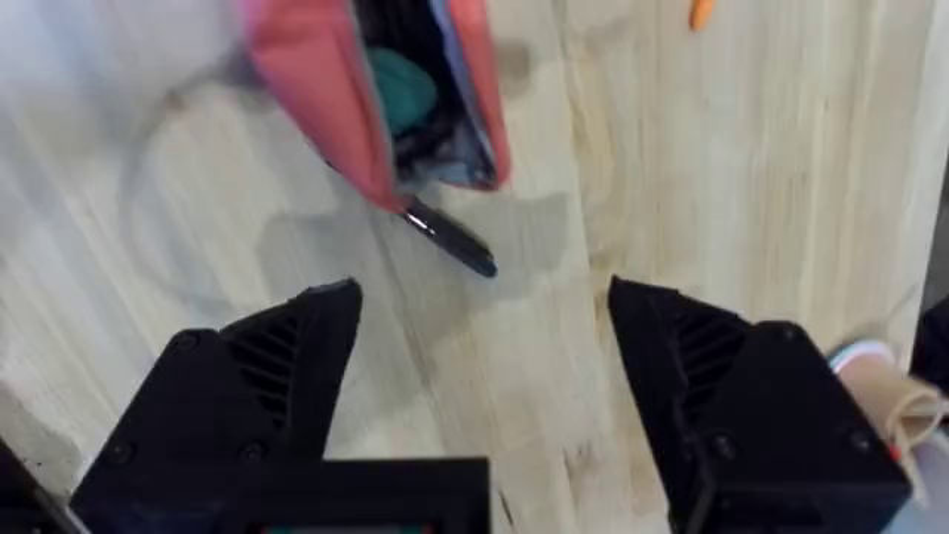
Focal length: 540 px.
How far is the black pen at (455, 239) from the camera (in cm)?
35.8
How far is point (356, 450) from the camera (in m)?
0.393
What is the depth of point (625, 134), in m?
0.351
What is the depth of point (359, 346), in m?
0.360
